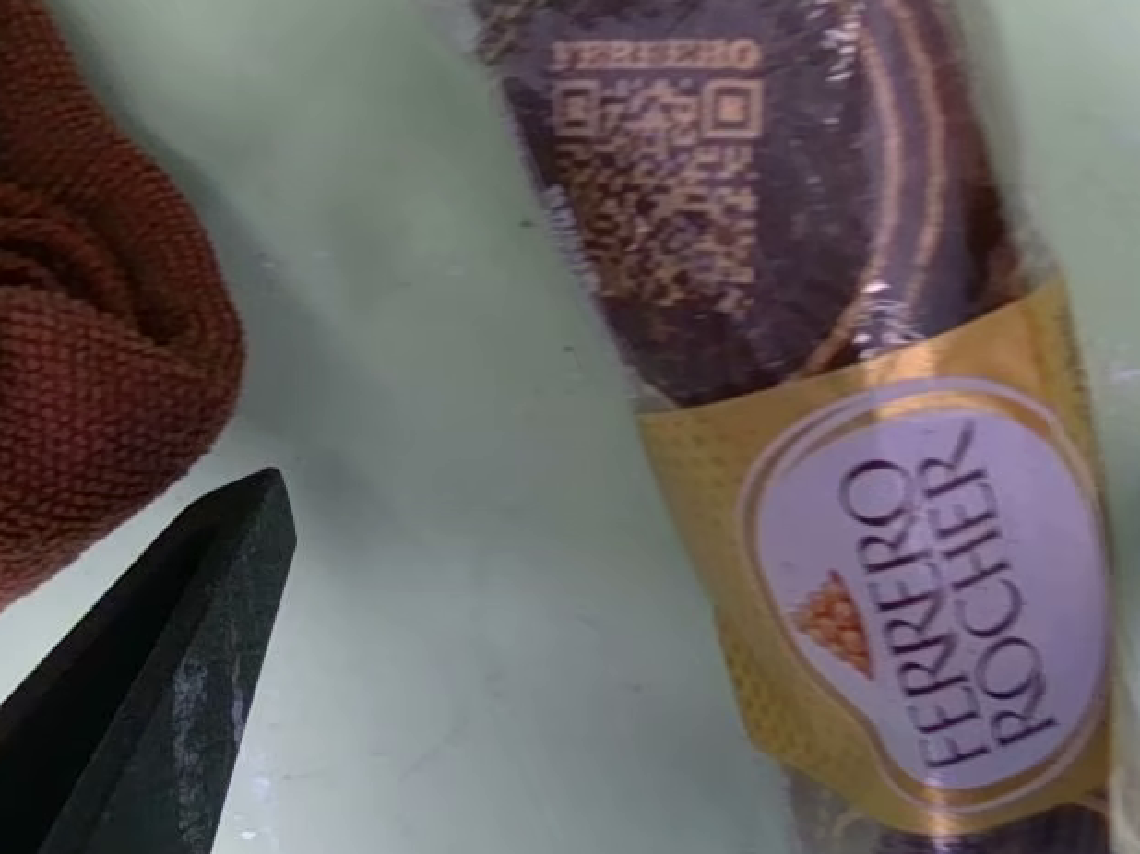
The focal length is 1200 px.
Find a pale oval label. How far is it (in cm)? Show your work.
Location: (915, 498)
Edge pixels: (812, 670), (1090, 499)
Span in pixels = sqrt((1090 - 812)^2 + (670 - 499)^2) = 326 px
Real span ≈ 2.7 cm
Depth = focal length * real span / span in pixels = 1200 * 2.7 / 326 = 9.9 cm
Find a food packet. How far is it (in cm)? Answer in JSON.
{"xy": [711, 41], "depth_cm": 9.0}
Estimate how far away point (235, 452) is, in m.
0.139
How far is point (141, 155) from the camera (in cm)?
11.9
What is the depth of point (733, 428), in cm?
9.8
